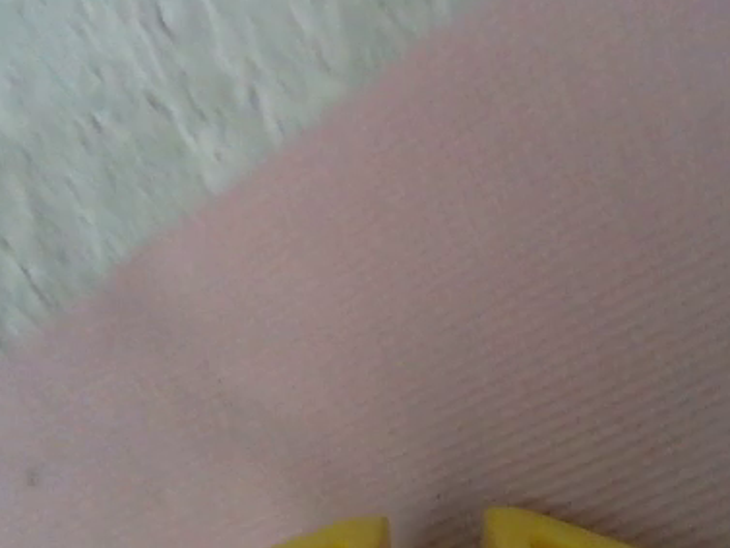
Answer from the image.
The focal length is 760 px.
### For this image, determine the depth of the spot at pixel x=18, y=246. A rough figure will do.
The spot at pixel x=18, y=246 has a depth from the camera of 14 centimeters.

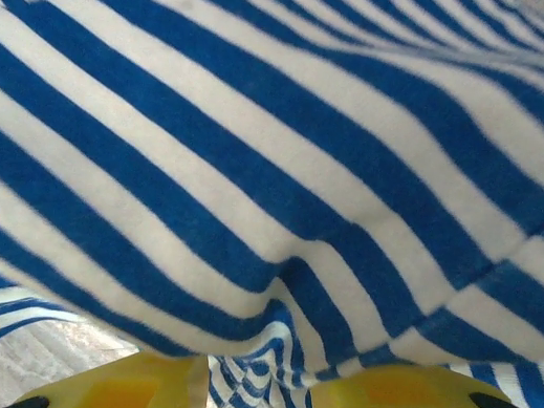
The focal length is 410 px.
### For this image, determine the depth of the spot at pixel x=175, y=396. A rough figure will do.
The spot at pixel x=175, y=396 has a depth from the camera of 7 centimeters.

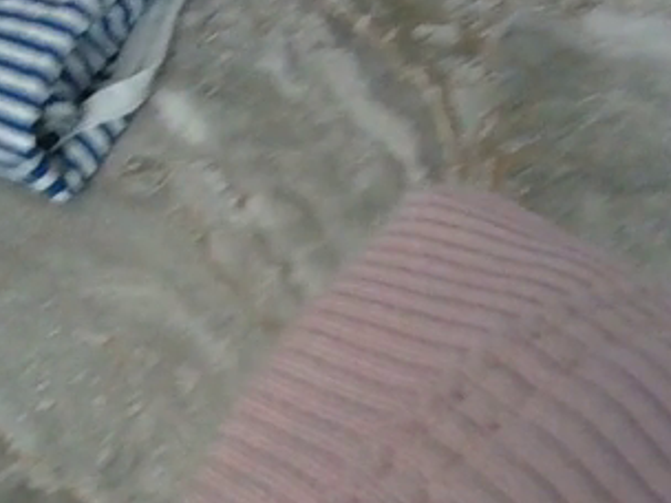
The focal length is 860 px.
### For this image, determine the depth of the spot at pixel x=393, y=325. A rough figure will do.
The spot at pixel x=393, y=325 has a depth from the camera of 7 centimeters.

